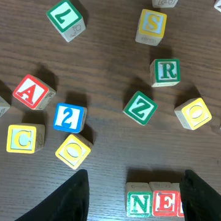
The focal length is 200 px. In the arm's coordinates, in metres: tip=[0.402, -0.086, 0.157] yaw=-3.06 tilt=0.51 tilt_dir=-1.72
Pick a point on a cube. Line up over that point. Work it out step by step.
Cube: pixel (32, 92)
Spot straight below the gripper: (116, 141)
Gap right in the picture ≈ -0.093 m
Gap up in the picture ≈ 0.057 m
Picture right, in the arm's axes = (cos(yaw), sin(yaw)) = (cos(-3.06), sin(-3.06)) = (-0.997, -0.082)
Picture up, in the arm's axes = (-sin(yaw), cos(yaw)) = (0.082, -0.997)
Move = gap right × picture right + gap up × picture up = -0.093 × (-0.997, -0.082) + 0.057 × (0.082, -0.997) = (0.097, -0.049) m
Goal = tip + move = (0.402, -0.086) + (0.097, -0.049) = (0.499, -0.135) m
Distance to move = √(0.097² + (-0.049)²) = 0.109 m
Already lined up (within 0.02 m)? 0.109 ≥ 0.02, so no
